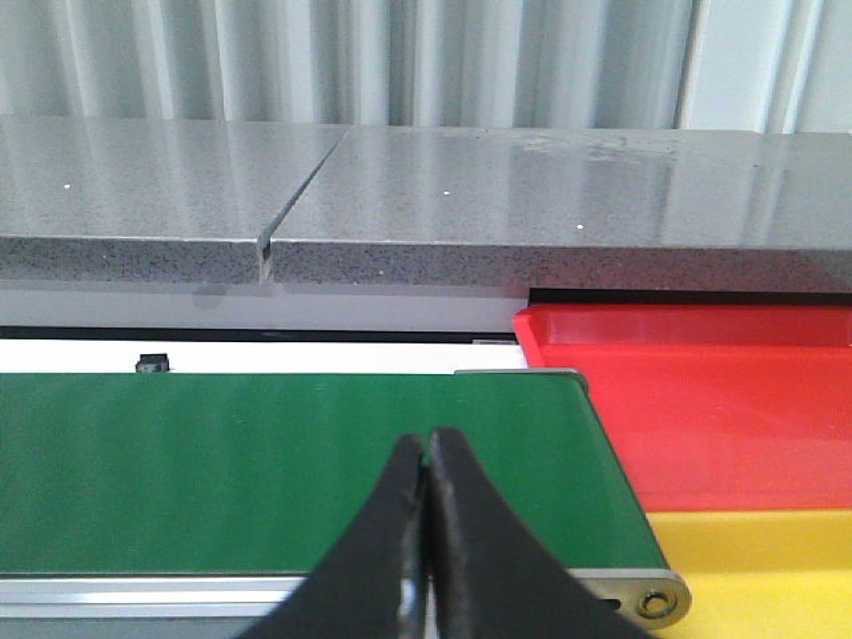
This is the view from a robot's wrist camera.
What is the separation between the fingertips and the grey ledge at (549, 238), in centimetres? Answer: 42.5 cm.
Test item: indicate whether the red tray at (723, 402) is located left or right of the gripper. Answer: Right.
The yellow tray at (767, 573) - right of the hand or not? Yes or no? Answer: Yes.
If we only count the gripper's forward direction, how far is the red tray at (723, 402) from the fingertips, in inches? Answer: 12.7 in.
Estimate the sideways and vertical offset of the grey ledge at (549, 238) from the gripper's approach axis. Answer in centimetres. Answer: Right 10.0 cm; down 6.2 cm.
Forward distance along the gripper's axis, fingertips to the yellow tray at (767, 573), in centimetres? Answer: 15.7 cm.
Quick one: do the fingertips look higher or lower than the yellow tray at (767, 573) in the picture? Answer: Higher.
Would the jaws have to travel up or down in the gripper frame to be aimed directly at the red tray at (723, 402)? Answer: Down.
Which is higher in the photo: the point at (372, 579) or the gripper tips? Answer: The gripper tips.
